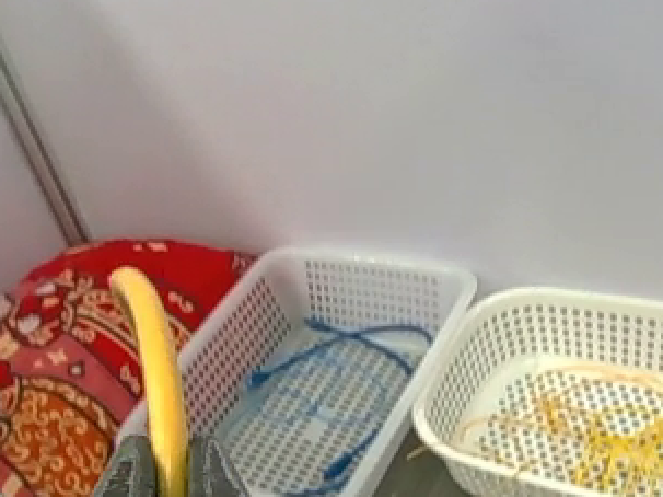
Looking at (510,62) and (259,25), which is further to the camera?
(259,25)

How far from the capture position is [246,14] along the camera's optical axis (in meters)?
0.870

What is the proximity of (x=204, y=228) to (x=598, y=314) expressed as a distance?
47.8cm

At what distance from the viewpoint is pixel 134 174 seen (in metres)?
1.091

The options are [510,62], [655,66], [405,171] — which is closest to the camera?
[655,66]

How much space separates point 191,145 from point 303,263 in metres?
0.191

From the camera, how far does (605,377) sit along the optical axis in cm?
90.5

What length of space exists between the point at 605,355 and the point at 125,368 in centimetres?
48.8

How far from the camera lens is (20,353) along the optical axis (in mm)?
868

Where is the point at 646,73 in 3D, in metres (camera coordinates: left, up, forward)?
(-0.246, 0.136, 0.743)

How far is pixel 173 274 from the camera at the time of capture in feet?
3.151

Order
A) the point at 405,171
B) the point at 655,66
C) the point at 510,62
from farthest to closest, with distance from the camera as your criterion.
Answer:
1. the point at 405,171
2. the point at 510,62
3. the point at 655,66

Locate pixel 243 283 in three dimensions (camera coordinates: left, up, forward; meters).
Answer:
(0.103, -0.041, 0.991)

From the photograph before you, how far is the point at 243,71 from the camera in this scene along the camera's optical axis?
916 millimetres

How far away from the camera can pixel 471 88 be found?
817 mm

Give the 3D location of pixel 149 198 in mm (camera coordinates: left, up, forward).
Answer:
(237, 65, 1106)

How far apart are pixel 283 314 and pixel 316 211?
134 mm

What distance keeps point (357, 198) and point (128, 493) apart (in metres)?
0.853

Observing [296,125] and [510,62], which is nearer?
[510,62]

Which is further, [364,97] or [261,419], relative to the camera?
[261,419]

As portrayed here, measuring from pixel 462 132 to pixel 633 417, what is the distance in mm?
317

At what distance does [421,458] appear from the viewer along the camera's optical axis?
2.845ft

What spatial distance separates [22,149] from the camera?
111.5cm
